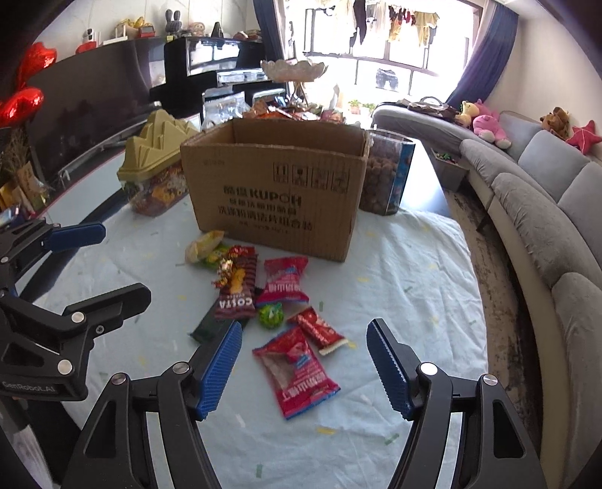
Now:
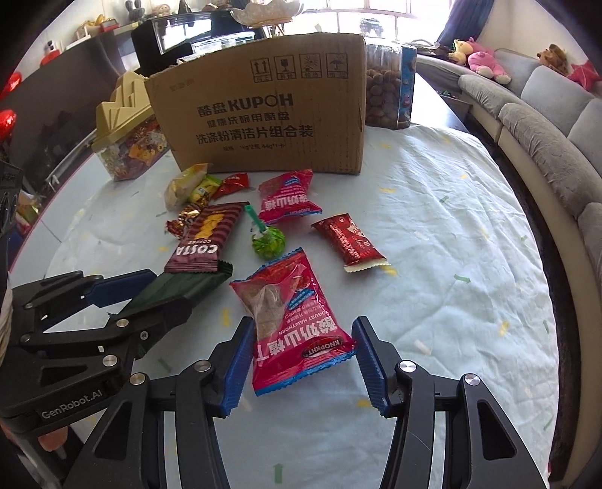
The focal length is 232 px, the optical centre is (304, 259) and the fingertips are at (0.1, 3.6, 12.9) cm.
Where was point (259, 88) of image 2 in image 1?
[277, 186]
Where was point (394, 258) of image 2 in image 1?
[356, 336]
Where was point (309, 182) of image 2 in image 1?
[303, 268]
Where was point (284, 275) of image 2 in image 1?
[289, 344]
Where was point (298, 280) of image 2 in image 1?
[299, 348]
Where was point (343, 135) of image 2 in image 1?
[335, 234]
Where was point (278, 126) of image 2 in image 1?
[286, 217]
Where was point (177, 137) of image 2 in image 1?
[201, 201]
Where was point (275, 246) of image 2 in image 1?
[277, 320]
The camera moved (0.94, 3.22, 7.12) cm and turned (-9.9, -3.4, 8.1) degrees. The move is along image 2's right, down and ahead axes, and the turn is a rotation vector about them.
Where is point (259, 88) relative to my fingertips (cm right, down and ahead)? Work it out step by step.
In image 1: (277, 186)
Lens distortion: too large to triangulate
Depth by eye ≈ 16.0 cm
Right of the camera ≈ -3.9 cm
Down from the camera ≈ -14.9 cm
From the fingertips = (right, down, depth) - fingertips = (-3.9, -14.9, 16.0) - (0.1, 3.6, 12.9) = (-4.0, -18.5, 3.1) cm
Between the fingers? no
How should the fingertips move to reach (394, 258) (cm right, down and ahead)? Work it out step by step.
In image 1: (356, 336)
Lens distortion: too large to triangulate
Depth by eye ≈ 16.7 cm
Right of the camera ≈ 6.8 cm
Down from the camera ≈ 0.0 cm
From the fingertips = (right, down, depth) - fingertips = (6.8, 0.0, 16.7) - (0.1, 3.6, 12.9) = (6.7, -3.6, 3.8) cm
Between the fingers? no
